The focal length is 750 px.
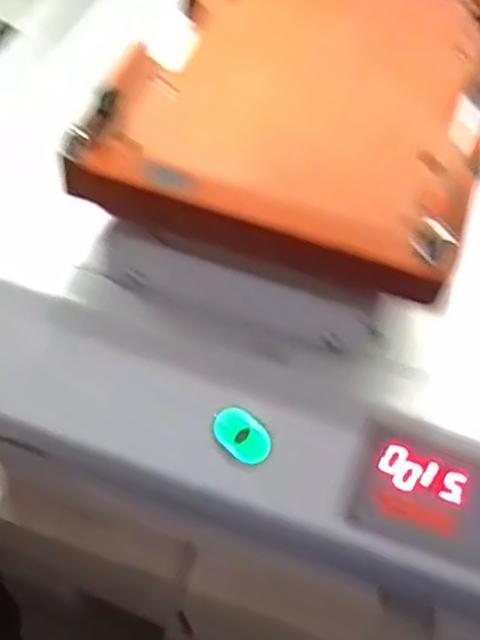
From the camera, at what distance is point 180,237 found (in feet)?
1.01

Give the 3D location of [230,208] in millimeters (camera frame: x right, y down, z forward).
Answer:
(-4, -43, 288)

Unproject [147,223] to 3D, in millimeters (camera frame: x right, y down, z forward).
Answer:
(-38, -40, 307)

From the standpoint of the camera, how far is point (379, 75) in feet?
1.15

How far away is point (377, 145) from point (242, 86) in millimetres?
67

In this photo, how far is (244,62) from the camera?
348mm

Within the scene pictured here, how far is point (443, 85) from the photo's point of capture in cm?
34.7

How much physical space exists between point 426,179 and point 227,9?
0.14 metres

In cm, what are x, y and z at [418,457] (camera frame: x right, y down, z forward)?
(7.3, 5.6, 30.8)

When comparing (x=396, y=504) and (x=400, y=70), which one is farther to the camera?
(x=400, y=70)

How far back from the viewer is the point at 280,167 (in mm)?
307

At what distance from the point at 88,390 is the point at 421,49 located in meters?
0.23

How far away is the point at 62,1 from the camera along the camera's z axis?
439 millimetres

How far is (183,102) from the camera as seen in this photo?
32.3 cm

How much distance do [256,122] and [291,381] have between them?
11.2cm

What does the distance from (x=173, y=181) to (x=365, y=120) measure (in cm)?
9.6

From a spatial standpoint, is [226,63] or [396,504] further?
[226,63]

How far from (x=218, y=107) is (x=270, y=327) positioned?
0.10m

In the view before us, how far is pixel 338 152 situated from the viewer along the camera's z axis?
0.32 m

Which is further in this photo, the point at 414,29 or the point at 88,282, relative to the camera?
the point at 414,29

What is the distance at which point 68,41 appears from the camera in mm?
429
